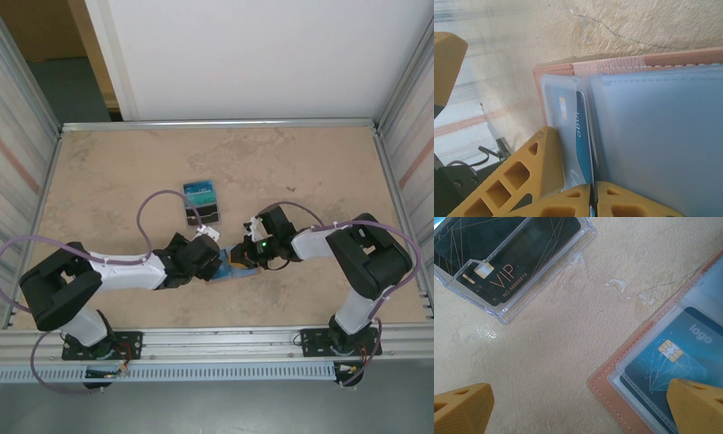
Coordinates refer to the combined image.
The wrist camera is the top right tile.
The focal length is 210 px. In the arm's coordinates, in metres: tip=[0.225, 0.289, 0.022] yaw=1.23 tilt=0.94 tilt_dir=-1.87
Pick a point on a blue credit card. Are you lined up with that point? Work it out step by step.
Blue credit card: at (582, 136)
Going straight down, the gripper lands at: (611, 182)
Error right in the image ≈ -0.017 m
Error up in the image ≈ 0.019 m
Image right, in the arm's axes = (cos(yaw), sin(yaw)) = (cos(1.23), sin(1.23)) = (0.334, 0.942)
Image up, in the arm's axes = (-sin(yaw), cos(yaw)) = (-0.942, 0.334)
Move = error right × image right + error up × image up = -0.017 × (0.334, 0.942) + 0.019 × (-0.942, 0.334) = (-0.024, -0.010) m
Goal = tip + move = (0.225, 0.289) + (-0.024, -0.010) = (0.201, 0.279) m
Distance to move = √((-0.024)² + (-0.010)²) = 0.026 m
Lined up (within 0.02 m)? 0.026 ≥ 0.02, so no
